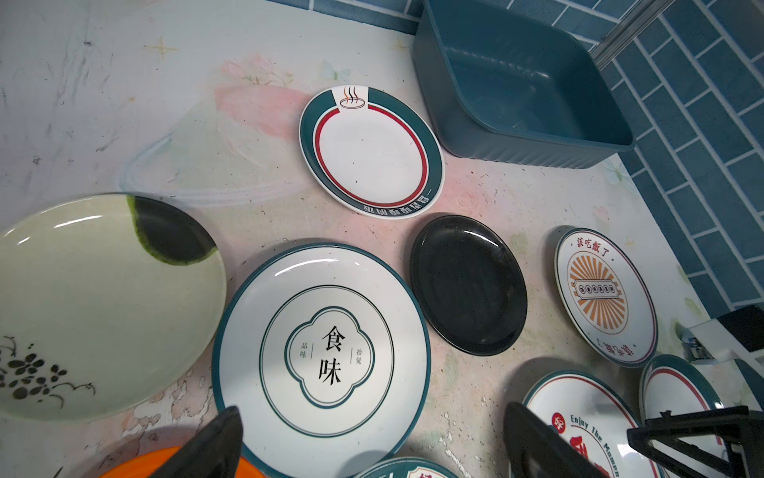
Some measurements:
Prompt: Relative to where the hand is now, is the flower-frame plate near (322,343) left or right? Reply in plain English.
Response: Relative to the gripper, the flower-frame plate near (322,343) is on the left.

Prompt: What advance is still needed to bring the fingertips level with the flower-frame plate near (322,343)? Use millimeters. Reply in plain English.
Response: Measured along the approach axis, the fingertips are short of the flower-frame plate near (322,343) by 124 millimeters.

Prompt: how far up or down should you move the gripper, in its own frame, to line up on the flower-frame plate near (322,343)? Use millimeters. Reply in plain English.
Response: In the gripper's frame, the vertical correction needed to align with the flower-frame plate near (322,343) is 83 millimeters down.

